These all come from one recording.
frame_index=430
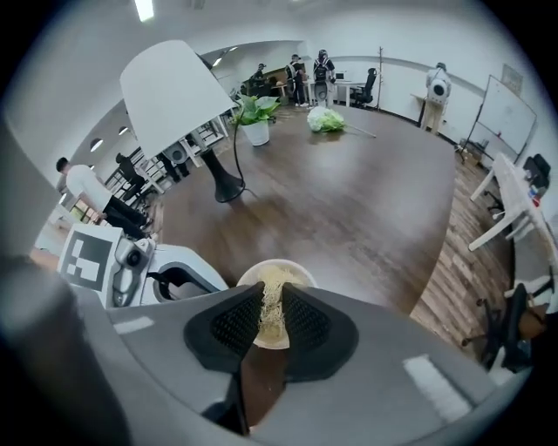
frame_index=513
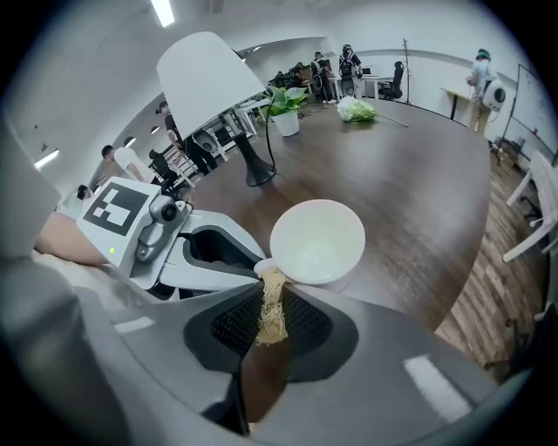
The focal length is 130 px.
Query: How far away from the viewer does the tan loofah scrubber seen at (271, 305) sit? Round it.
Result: About 4 inches.
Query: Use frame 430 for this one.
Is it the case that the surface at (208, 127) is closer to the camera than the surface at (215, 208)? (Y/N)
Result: N.
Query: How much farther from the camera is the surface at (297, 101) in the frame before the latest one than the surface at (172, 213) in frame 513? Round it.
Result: 120 inches.
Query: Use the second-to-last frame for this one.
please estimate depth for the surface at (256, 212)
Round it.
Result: About 12 inches.
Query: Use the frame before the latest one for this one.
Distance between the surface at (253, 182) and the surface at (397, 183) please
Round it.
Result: About 15 inches.
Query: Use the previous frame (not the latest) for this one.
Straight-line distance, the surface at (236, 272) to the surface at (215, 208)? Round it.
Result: About 8 inches.
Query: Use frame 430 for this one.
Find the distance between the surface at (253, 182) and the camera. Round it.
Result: About 15 inches.
